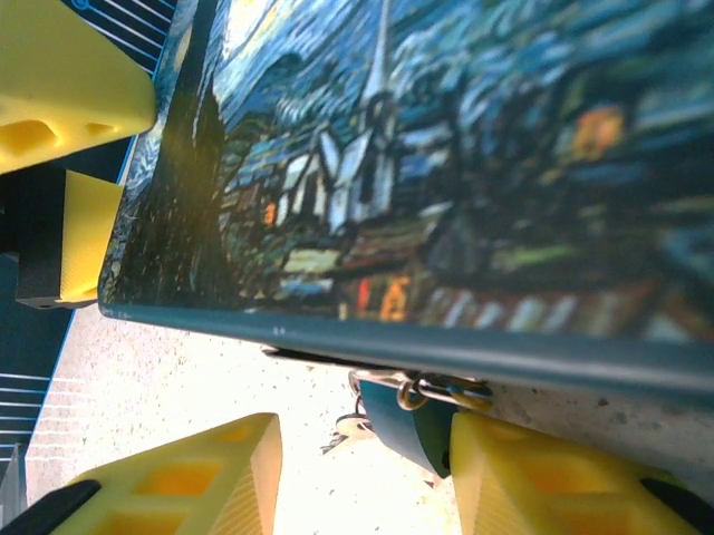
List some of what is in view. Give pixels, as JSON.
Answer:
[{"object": "small metal ring", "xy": [418, 390]}]

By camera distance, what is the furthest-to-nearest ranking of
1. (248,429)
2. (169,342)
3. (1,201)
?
(169,342) → (1,201) → (248,429)

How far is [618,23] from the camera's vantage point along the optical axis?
2.7 centimetres

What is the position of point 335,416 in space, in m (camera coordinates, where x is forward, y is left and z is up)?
(0.144, 0.008, -0.048)

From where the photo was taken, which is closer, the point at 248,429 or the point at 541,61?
the point at 541,61

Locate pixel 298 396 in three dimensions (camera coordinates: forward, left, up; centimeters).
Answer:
(16.1, 2.2, -4.6)

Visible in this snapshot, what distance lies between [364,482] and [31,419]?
24.55 inches

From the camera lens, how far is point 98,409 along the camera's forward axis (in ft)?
1.109

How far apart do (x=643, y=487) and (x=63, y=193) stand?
219 mm

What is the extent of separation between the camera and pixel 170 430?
0.767ft

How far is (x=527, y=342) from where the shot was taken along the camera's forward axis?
0.087 ft

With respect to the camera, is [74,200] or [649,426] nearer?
[649,426]

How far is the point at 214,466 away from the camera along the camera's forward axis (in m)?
0.069

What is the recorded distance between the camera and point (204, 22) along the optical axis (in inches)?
3.80

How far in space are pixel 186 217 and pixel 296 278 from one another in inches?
1.44

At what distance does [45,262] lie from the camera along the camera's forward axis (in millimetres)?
178

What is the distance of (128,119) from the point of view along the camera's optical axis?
102mm

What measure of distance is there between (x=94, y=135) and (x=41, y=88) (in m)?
0.017
